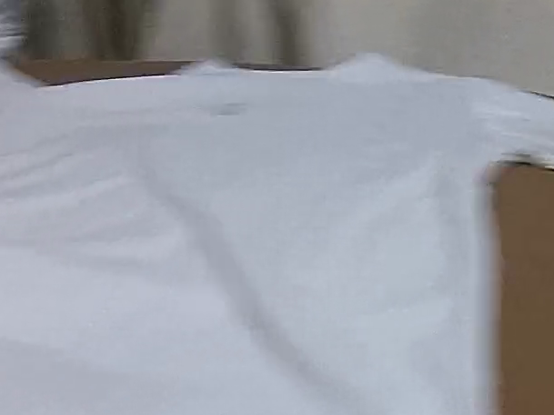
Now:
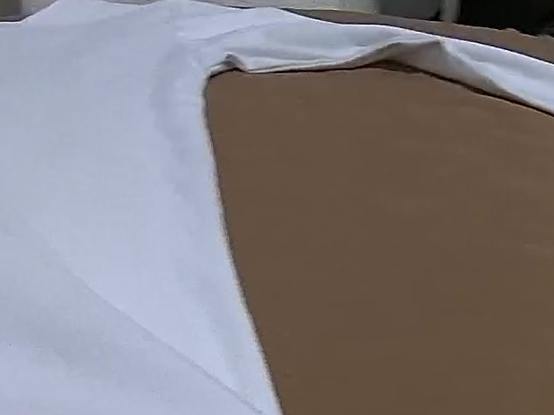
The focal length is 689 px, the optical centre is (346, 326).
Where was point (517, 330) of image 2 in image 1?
out of view
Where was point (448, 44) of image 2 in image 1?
out of view
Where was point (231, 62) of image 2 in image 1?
[525, 154]
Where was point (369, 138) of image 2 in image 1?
out of view
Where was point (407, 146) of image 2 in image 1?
out of view
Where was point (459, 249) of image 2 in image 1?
out of view
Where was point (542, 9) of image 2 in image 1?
out of view
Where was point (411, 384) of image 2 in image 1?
out of view
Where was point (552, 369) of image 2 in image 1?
out of view
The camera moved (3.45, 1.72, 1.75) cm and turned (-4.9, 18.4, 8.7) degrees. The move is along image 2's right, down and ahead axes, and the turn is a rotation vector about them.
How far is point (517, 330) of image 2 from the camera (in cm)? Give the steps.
In image 1: out of view, so can't triangulate
Depth ≈ 22.9 cm
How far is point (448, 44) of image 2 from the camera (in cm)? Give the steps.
In image 1: out of view, so can't triangulate
Depth ≈ 43.5 cm
